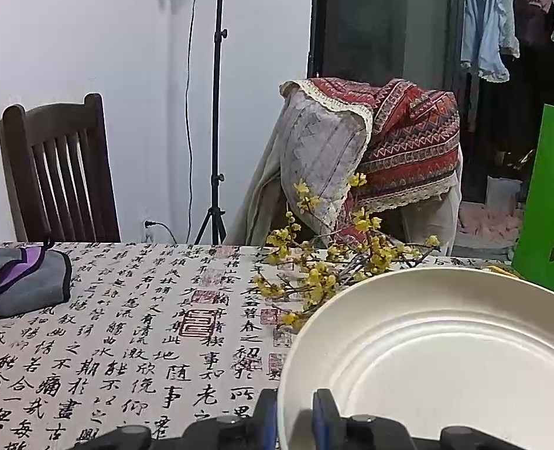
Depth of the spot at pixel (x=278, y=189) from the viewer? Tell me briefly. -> Roughly 1.224 m from the viewpoint.
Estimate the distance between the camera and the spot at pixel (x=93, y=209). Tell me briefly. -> That's 1.087 m.
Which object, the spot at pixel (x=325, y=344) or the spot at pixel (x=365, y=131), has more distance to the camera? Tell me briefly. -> The spot at pixel (x=365, y=131), by depth.
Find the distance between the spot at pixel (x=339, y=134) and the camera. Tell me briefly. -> Somewhere near 0.995 m.
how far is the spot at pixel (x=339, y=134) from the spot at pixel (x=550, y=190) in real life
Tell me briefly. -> That's roughly 0.529 m.
